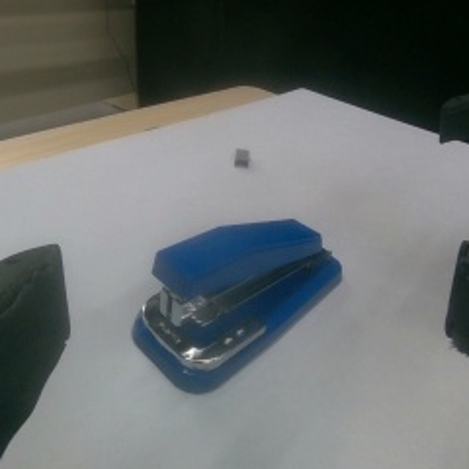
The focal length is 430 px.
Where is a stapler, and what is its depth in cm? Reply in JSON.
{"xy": [245, 276], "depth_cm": 20.8}
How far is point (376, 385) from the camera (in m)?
0.211
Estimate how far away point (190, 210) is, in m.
0.327
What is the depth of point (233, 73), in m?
1.195
